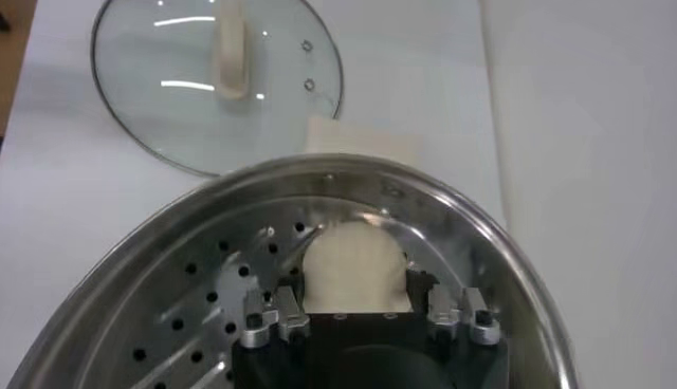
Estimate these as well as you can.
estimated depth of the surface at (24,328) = 307 millimetres
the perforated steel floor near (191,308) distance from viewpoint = 219 millimetres
